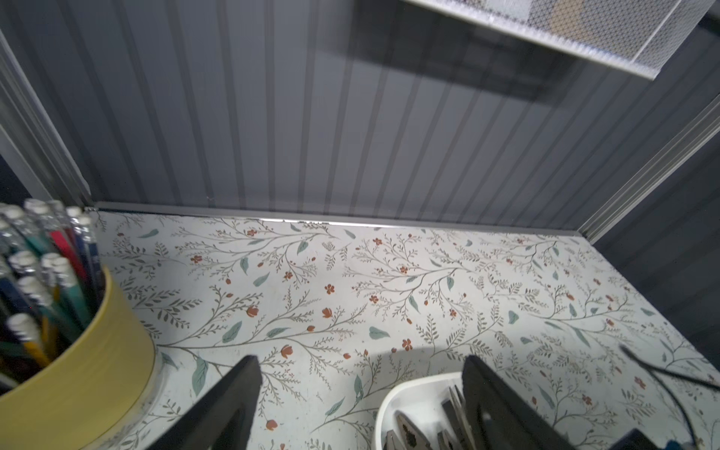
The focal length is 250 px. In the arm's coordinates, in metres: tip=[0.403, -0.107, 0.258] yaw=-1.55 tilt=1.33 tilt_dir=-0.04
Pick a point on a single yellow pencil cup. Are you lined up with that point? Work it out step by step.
Single yellow pencil cup: pixel (97, 370)
Going straight down, the gripper lands: below the picture
Offset right in the picture ~ -0.163 m
Offset up in the picture ~ 0.034 m
Picture right, in the arm's axes = (cos(yaw), sin(yaw)) = (cos(-1.55), sin(-1.55)) = (0.021, -1.000)
Picture up, in the arm's axes = (-sin(yaw), cos(yaw)) = (1.000, 0.021)
Move = offset right * picture right + offset up * picture up = -0.163 * (0.021, -1.000) + 0.034 * (1.000, 0.021) = (0.031, 0.164) m
Target = tip + move = (0.403, -0.107) + (0.031, 0.164) = (0.434, 0.057) m
Length of the move = sqrt(0.031**2 + 0.164**2) = 0.167 m
Lined up (within 0.02 m)? 0.167 >= 0.02, so no
